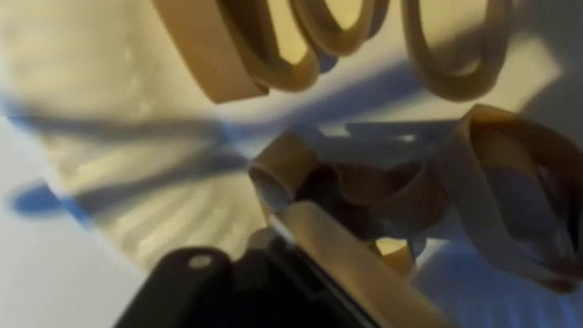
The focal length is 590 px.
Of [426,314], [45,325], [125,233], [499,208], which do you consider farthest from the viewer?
[45,325]

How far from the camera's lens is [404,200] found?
0.14 metres

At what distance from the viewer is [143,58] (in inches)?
5.85

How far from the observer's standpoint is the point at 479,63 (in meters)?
0.14

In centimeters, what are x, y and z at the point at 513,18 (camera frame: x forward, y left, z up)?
(13.1, -5.2, 3.4)

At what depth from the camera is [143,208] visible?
0.16 m

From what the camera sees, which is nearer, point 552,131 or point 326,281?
point 326,281

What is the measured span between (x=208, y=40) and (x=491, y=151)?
0.07m

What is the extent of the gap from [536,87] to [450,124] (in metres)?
0.02

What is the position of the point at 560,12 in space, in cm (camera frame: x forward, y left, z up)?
(12.8, -6.2, 3.5)

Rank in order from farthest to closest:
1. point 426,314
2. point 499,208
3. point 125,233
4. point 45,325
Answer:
point 45,325, point 125,233, point 499,208, point 426,314

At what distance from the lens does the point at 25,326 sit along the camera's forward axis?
0.22 m

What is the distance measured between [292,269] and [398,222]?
39 mm

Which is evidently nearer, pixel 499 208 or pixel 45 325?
pixel 499 208

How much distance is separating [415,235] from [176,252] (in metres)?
0.06

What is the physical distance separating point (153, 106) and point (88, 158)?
21mm

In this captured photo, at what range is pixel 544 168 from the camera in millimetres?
136

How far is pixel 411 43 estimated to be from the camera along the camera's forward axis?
0.13 metres

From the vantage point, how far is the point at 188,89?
0.500 feet

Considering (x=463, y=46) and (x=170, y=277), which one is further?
(x=463, y=46)

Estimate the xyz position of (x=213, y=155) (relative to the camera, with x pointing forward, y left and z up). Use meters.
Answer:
(0.164, 0.021, 0.002)

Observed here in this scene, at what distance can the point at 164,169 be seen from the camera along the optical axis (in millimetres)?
163

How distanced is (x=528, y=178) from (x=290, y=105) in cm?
6.1
